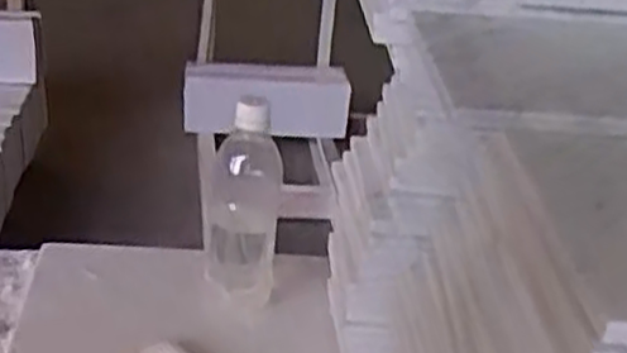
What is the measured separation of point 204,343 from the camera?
0.869 metres

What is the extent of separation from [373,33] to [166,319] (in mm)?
364

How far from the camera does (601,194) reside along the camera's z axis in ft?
1.313

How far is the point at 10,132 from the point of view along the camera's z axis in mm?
2474

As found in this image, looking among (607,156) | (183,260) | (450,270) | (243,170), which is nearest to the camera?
(607,156)

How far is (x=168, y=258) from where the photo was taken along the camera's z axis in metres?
0.967

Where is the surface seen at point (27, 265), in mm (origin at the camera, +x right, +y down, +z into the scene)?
(-296, 91, 963)

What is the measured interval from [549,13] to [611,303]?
34.1cm

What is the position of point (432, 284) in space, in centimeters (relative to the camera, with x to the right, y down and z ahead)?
(8.4, 7.6, 67.8)

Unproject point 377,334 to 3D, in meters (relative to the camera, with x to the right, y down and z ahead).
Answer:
(0.052, 0.128, 0.775)

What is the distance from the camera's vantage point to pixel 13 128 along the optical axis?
8.163 ft

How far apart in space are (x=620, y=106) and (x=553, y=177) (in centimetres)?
10.8

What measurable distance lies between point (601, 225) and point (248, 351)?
54.0cm

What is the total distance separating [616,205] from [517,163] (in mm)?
49

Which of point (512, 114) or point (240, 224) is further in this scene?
point (240, 224)

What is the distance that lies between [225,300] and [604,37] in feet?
1.433

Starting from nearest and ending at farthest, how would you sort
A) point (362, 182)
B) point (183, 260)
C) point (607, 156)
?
1. point (607, 156)
2. point (362, 182)
3. point (183, 260)

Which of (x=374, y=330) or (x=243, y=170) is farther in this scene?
(x=243, y=170)

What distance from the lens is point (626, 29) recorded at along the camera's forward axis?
0.635 meters

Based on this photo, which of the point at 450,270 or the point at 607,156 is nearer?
the point at 607,156

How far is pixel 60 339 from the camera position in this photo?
2.791ft

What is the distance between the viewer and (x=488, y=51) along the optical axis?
22.35 inches

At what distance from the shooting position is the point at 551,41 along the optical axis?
0.601m
